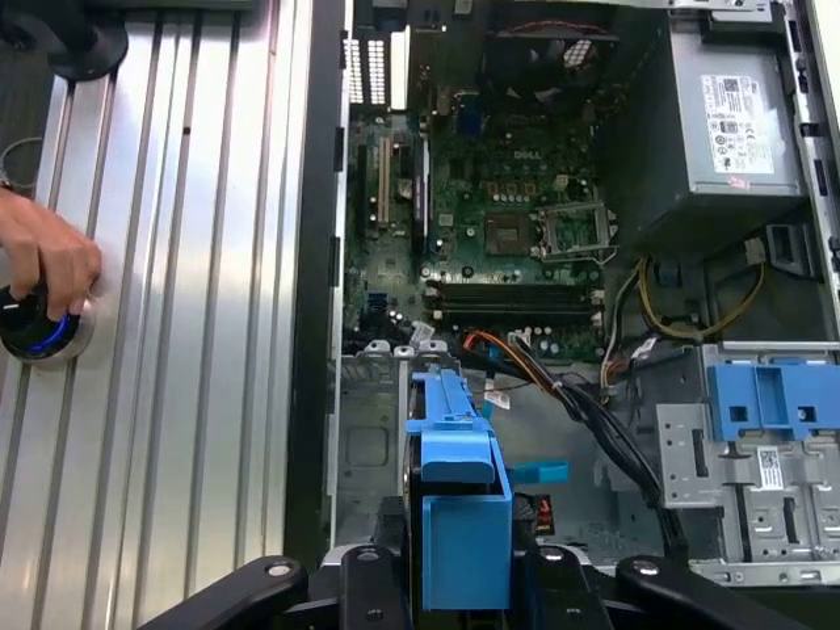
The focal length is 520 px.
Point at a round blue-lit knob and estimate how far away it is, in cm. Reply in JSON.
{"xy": [34, 334], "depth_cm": 42.8}
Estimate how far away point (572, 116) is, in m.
0.482
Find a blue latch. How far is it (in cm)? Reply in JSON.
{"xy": [775, 400], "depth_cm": 31.3}
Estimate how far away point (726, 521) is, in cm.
30.3
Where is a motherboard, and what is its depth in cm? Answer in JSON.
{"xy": [525, 223], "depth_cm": 49.0}
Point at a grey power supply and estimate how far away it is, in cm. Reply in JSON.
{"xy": [735, 117], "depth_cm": 36.5}
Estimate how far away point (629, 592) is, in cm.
10.6
